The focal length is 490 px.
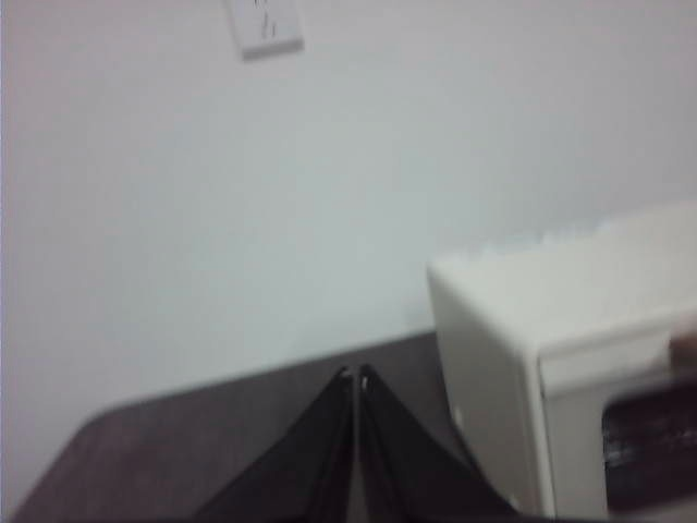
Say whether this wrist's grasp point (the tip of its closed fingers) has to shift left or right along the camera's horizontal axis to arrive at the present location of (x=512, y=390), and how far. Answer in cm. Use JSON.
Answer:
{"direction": "right", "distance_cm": 9.3}

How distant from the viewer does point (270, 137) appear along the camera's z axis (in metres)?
0.703

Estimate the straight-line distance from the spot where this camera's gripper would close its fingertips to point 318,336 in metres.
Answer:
0.664

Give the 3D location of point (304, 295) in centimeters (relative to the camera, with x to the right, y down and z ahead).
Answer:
(-8.1, 5.2, 76.8)

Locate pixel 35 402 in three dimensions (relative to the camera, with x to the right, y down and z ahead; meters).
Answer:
(-0.490, 0.214, 0.757)

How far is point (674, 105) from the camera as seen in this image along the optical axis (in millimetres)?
766

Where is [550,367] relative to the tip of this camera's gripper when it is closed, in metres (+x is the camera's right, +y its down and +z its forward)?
(0.105, 0.031, 0.137)

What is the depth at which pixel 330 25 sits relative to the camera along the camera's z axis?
678mm

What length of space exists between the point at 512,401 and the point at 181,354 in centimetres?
59.6

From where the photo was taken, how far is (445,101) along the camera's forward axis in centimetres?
72.0

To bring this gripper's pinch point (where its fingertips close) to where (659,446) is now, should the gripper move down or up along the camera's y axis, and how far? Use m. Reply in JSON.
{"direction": "down", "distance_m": 0.084}

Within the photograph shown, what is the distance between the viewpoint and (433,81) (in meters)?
0.712

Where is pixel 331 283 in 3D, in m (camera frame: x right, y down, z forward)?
(-0.039, 0.034, 0.768)

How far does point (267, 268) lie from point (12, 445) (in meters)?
0.486

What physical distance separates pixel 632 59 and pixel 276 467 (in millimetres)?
856

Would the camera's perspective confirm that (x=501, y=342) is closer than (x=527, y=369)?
No

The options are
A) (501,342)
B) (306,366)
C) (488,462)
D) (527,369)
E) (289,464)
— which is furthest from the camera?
(306,366)

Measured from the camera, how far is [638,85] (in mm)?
751

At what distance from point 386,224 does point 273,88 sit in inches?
9.94

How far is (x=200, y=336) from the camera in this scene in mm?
764

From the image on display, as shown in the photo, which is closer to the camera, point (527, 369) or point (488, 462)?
point (527, 369)

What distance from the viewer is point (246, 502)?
68mm

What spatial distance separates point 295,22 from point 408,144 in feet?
0.745

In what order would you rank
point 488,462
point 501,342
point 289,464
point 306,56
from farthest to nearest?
1. point 306,56
2. point 488,462
3. point 501,342
4. point 289,464

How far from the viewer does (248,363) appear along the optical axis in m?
0.785

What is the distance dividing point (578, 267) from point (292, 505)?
35.0 cm

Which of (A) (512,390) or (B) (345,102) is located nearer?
(A) (512,390)
